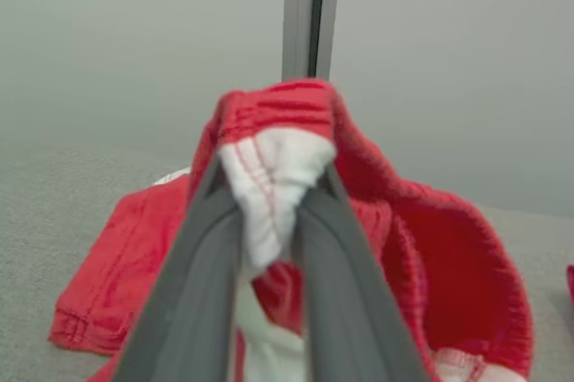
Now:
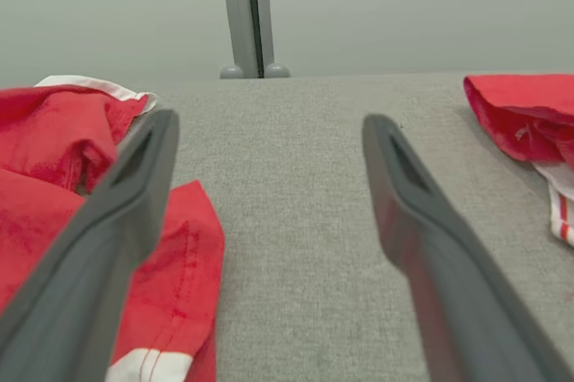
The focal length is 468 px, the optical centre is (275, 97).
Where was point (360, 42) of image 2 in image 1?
[420, 132]
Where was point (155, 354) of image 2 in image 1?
out of view
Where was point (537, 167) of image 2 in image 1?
out of view
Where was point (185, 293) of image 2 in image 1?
out of view
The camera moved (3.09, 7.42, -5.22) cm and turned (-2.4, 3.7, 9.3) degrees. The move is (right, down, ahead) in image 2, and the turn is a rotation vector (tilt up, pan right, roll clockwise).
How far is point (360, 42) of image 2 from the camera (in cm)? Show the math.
Match in image 1: (420, 132)
Lens distortion: small
Without the rotation = (420, 132) rotated by (2.4, -3.7, -9.3) degrees = (390, 91)
Shift in y = 91 − 42 = 49 px
Pixels from centre = 91 − 97 = -6 px
Depth = (focal length × move down − pixels from centre × move ahead) ÷ shift = (468 × 7.42 − (-6) × (-5.22)) ÷ 49 = (3472.56 − 31.32) ÷ 49 = 3441.24 ÷ 49 = 70.2 cm
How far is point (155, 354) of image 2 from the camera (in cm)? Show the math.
Match in image 1: out of view, so can't triangulate
Estimated depth ≈ 17.3 cm
